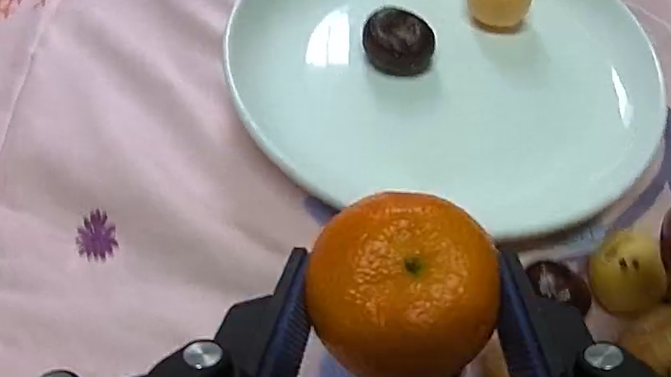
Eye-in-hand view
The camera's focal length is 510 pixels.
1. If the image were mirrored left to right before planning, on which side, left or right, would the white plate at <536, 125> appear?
left
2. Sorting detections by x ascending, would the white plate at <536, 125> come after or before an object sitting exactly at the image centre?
after
